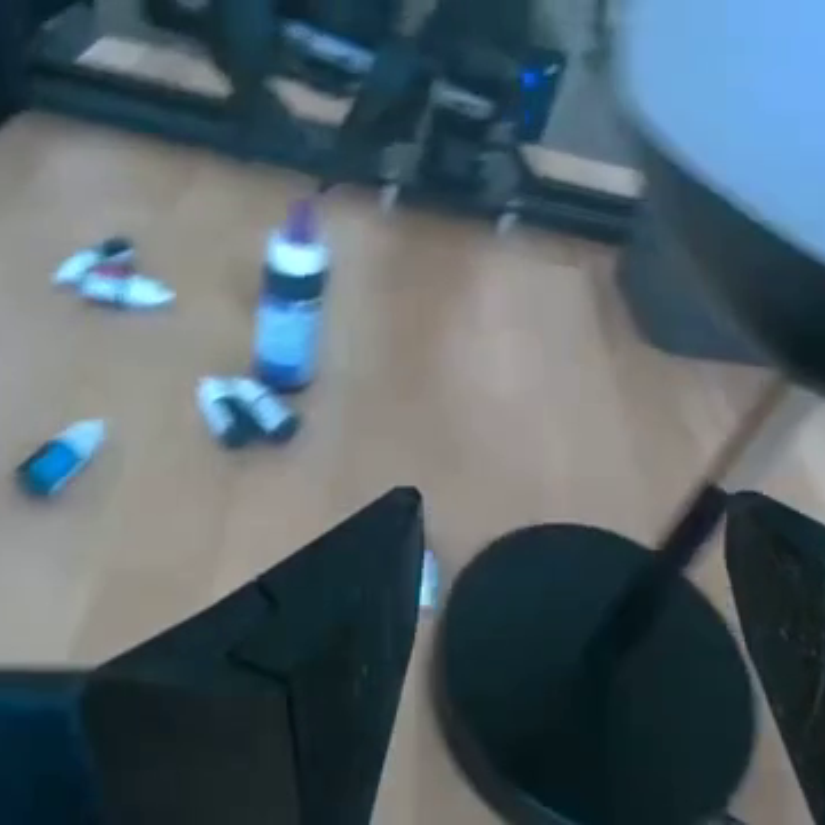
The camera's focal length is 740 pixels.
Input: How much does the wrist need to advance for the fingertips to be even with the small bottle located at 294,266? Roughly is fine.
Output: The forward distance from the fingertips along the gripper's axis to the small bottle located at 294,266 is 289 mm.
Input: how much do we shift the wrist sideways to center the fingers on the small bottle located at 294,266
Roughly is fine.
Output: Centering the tool tip on the small bottle located at 294,266 calls for a sideways translation of 122 mm to the left.
